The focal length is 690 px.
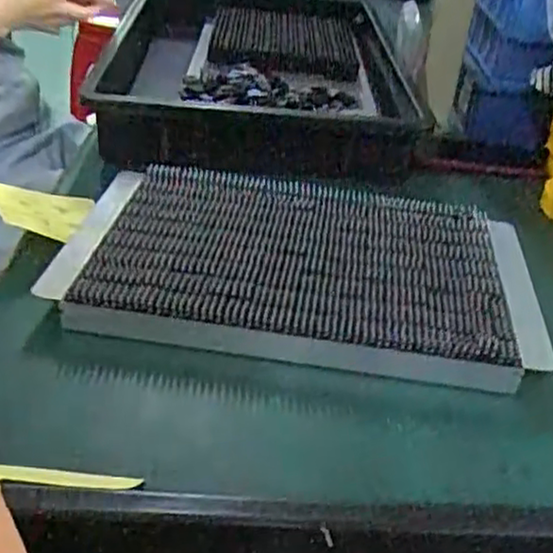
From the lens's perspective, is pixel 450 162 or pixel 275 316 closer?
pixel 275 316

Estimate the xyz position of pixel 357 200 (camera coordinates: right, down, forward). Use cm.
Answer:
(7.7, -7.2, 65.9)

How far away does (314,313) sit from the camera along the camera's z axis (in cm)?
51.4

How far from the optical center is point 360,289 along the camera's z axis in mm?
546

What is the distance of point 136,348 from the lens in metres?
0.52

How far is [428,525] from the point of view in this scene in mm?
304

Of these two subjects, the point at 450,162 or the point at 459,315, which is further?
the point at 450,162

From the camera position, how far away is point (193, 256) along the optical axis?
55.7 cm

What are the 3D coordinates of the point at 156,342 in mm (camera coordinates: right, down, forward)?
(-88, 48, 514)

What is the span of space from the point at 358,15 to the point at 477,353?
3.189 ft

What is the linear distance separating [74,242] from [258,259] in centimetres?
16.0

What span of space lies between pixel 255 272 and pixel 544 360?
0.23 metres

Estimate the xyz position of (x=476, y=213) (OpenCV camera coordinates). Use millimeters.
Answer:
(190, -60, 654)

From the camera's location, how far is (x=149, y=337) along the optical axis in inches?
20.16

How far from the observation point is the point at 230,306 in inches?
19.72

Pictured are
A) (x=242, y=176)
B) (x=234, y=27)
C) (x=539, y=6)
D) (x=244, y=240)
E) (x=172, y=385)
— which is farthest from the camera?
(x=234, y=27)

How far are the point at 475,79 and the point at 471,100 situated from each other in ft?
0.10

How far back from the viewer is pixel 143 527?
0.30 m

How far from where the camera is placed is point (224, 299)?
1.668 feet

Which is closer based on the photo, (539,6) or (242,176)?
(242,176)

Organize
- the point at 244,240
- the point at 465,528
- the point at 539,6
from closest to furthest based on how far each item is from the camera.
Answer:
1. the point at 465,528
2. the point at 244,240
3. the point at 539,6

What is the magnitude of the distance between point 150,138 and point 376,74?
0.36 meters

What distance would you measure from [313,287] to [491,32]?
559mm
